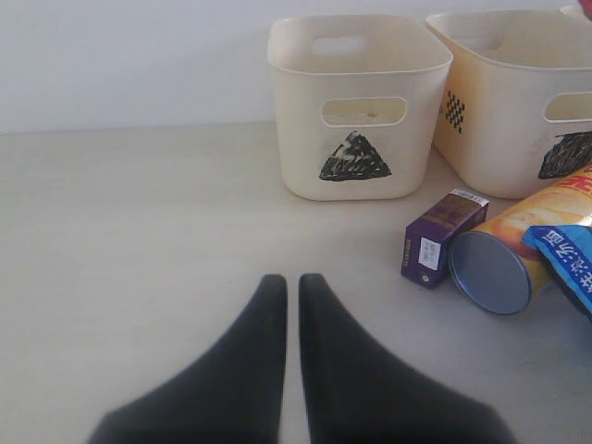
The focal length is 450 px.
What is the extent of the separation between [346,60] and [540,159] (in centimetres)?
29.3

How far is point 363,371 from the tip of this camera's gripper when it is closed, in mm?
52

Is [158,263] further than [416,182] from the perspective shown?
No

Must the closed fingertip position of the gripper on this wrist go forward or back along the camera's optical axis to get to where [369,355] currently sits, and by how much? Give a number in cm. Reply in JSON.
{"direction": "back", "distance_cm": 4.5}

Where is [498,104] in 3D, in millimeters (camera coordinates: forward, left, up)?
(434, -192, 92)

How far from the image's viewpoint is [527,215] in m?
0.352

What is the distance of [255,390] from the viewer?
0.062 meters

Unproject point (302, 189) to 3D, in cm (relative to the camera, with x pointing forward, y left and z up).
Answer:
(48.7, -0.8, 1.3)

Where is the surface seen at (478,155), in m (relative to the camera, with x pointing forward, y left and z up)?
(0.476, -0.192, 0.047)

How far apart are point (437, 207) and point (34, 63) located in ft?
1.811

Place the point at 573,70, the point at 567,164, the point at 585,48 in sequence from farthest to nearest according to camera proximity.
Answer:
the point at 585,48, the point at 567,164, the point at 573,70

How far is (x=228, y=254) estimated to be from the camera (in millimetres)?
425

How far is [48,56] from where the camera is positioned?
1.999ft

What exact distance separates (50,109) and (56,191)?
0.185 metres

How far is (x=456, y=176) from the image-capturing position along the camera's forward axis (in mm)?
532

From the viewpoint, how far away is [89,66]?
2.034 ft

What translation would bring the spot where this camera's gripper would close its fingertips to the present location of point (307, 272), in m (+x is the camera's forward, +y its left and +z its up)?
(0.282, -0.010, -0.031)

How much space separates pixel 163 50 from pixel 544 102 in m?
0.462

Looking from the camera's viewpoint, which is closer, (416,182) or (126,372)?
(126,372)

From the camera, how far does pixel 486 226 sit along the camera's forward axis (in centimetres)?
34.5

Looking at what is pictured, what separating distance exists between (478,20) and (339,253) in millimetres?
399

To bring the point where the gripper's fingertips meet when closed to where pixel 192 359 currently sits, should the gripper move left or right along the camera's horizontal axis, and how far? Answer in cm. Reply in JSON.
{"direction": "left", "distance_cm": 7.4}

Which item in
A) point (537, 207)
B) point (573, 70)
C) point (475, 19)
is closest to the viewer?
point (537, 207)

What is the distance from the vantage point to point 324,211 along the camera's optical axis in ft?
1.577

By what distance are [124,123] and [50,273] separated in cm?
31.7

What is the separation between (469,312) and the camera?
360 mm
